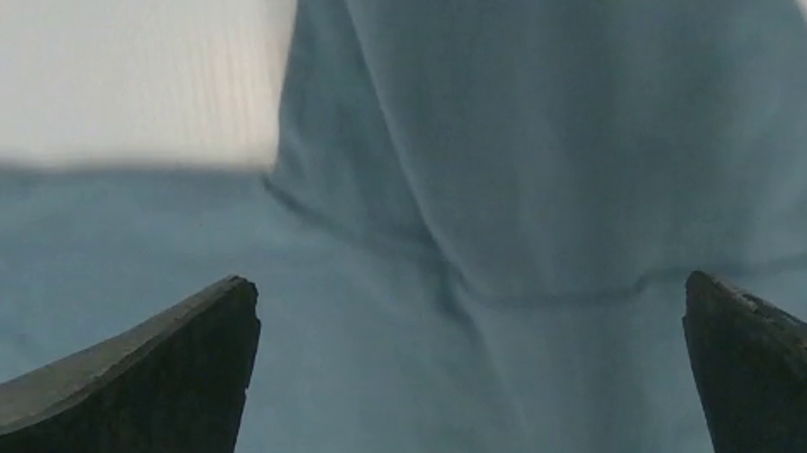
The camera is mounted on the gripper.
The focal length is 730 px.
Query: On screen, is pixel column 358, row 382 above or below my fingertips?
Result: Below
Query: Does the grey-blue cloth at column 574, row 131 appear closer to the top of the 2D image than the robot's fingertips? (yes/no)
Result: Yes
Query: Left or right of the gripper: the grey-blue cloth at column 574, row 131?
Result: right
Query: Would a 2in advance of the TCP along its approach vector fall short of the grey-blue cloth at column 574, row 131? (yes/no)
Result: Yes
